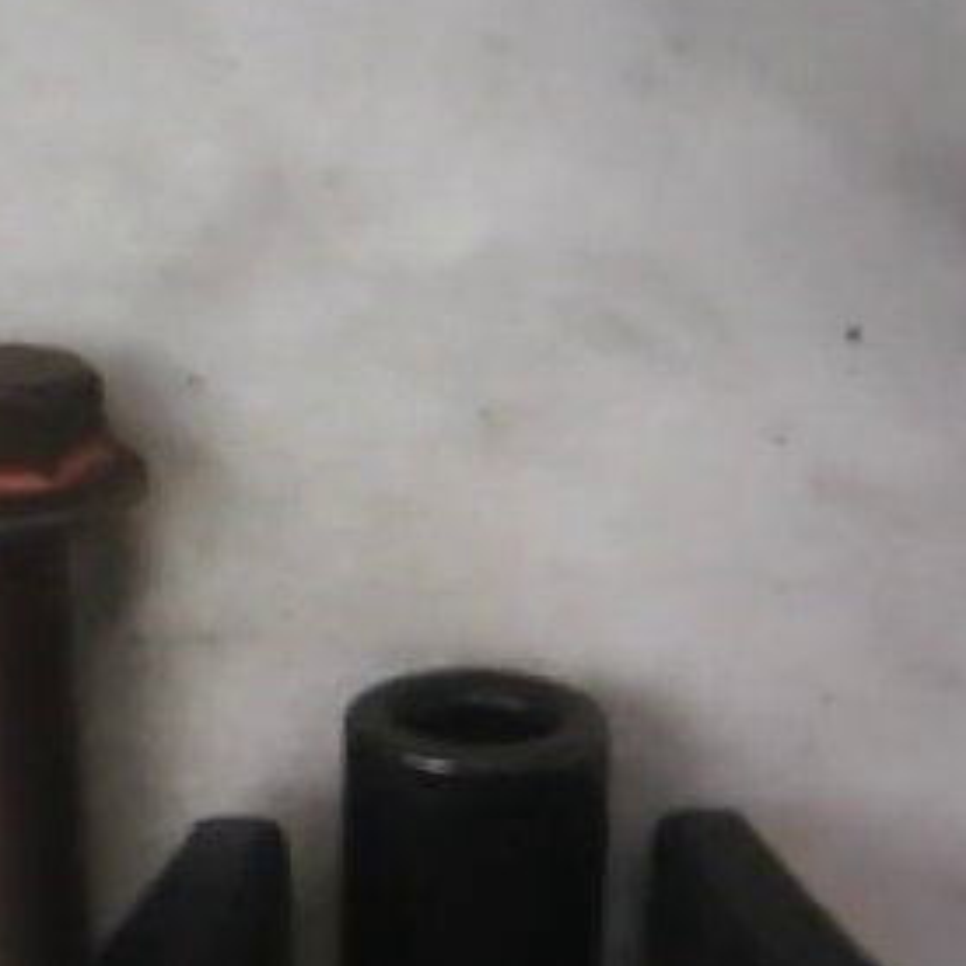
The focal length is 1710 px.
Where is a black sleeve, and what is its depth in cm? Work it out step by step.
Pixel: (474, 964)
Edges: (341, 959), (600, 959)
Size in the image = 600 - 341 = 259 px
Physical size ≈ 1.8 cm
Depth = focal length * physical size / size in the image = 1710 * 1.8 / 259 = 11.9 cm
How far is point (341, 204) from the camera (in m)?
0.117
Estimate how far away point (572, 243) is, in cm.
11.6
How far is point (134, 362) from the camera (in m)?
0.121
